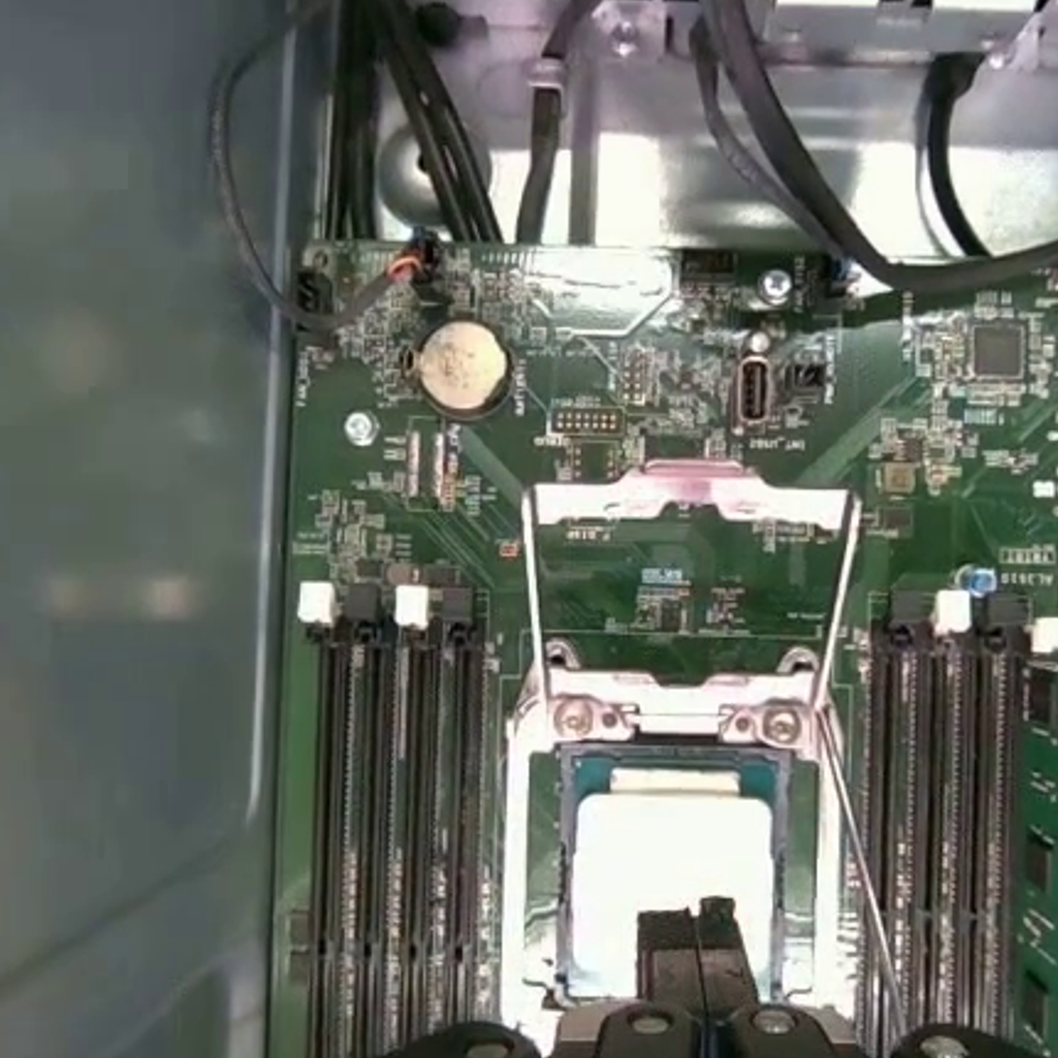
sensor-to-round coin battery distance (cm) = 21.9
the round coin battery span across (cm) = 2.2
